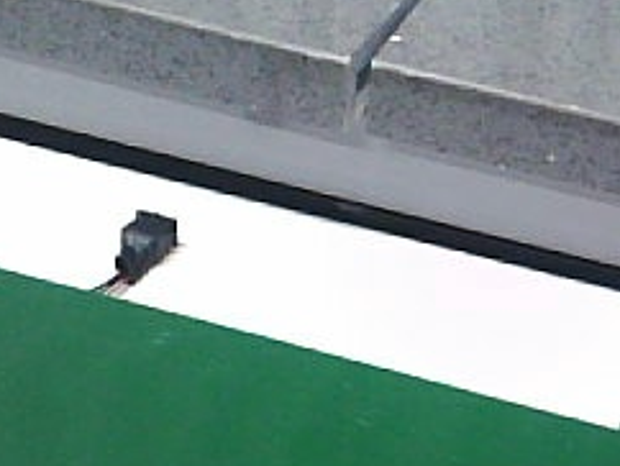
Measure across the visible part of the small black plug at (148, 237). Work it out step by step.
Physical span ~ 3.4 cm
Opposite edges: (119, 267), (168, 218)
Span in the image = sqrt((168 - 119)**2 + (267 - 218)**2) = 69 px
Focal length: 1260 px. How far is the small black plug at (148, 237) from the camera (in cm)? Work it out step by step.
Depth = focal length * physical span / span in the image = 1260 * 3.4 / 69 = 62.1 cm
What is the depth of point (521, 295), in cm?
60.4
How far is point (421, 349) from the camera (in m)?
0.56
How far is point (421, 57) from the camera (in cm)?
58.8
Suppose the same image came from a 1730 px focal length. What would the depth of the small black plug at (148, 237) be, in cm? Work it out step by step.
Depth = focal length * physical span / span in the image = 1730 * 3.4 / 69 = 85.2 cm
